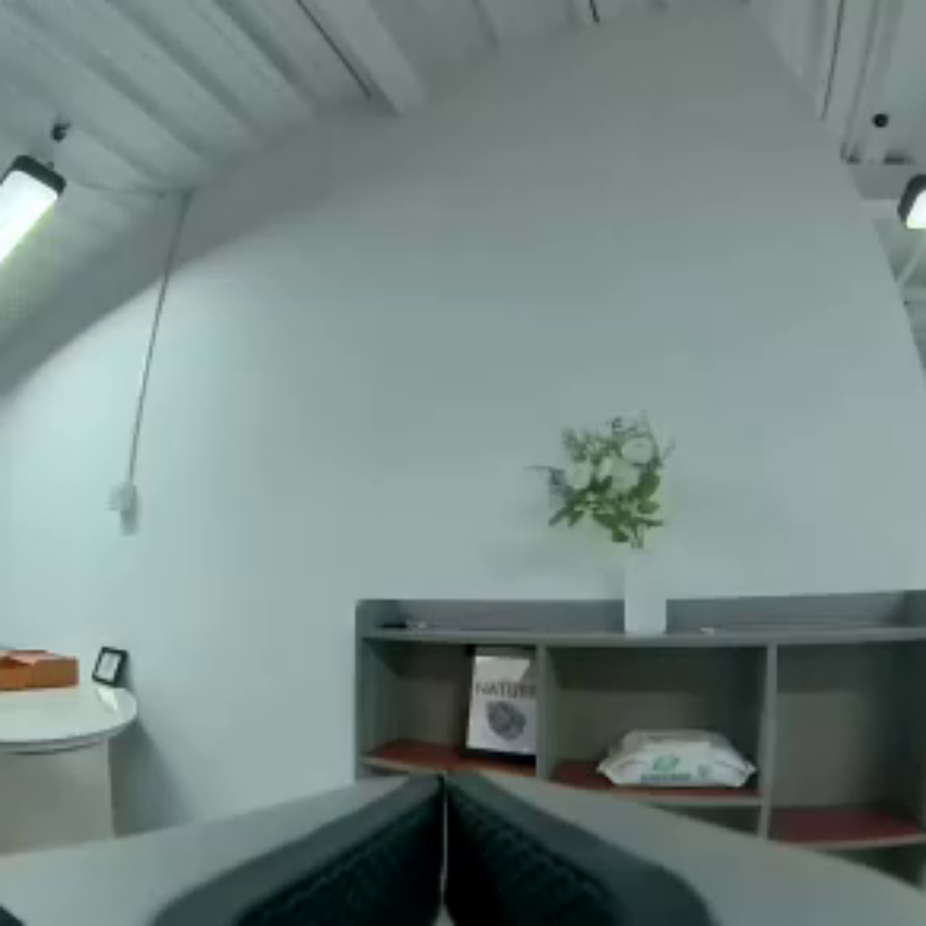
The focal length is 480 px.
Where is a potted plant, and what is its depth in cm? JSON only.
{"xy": [607, 480], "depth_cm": 62.5}
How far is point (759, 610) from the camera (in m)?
0.657
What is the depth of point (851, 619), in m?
0.594
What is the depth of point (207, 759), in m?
1.087
